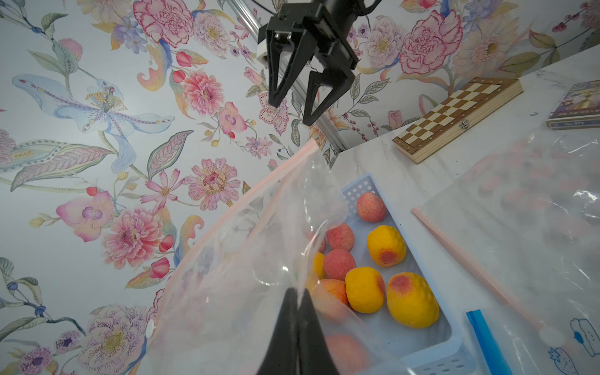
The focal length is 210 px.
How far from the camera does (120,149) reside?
0.487 metres

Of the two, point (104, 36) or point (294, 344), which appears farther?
point (104, 36)

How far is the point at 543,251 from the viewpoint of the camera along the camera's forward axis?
0.826ft

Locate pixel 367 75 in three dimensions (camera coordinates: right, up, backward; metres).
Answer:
(0.233, 0.333, -0.697)

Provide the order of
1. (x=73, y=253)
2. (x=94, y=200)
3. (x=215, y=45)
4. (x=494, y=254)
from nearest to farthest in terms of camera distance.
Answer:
(x=494, y=254)
(x=73, y=253)
(x=94, y=200)
(x=215, y=45)

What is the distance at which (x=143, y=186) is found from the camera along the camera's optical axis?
500 mm

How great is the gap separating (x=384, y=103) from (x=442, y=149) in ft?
1.017

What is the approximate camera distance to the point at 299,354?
6.9 cm

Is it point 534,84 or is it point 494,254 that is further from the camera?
point 534,84

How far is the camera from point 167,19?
60.6cm

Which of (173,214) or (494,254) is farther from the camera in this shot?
(173,214)

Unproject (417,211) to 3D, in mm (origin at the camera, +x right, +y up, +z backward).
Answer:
(234, -52, -410)

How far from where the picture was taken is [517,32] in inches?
18.86

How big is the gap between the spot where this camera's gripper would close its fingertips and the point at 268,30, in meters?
0.242

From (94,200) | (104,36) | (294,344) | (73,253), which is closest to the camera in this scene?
(294,344)

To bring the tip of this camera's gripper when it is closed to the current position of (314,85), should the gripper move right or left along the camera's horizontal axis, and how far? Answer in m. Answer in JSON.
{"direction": "right", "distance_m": 0.025}

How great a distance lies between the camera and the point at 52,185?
408 mm

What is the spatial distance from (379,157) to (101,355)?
0.766 m

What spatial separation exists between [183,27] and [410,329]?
868 mm

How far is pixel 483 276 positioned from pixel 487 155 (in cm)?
23.3

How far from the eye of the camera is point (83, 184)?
1.436ft

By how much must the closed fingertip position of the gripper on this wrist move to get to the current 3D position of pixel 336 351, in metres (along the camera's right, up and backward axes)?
(0.046, -0.136, -0.152)

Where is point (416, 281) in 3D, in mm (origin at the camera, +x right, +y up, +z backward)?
(156, -121, -275)

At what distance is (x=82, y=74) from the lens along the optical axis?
46.6cm

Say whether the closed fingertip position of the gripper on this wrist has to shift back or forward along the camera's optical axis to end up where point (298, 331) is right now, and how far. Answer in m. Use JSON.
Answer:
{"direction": "back", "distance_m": 0.025}

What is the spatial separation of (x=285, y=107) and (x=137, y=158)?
511 millimetres

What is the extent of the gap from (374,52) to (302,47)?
1.825ft
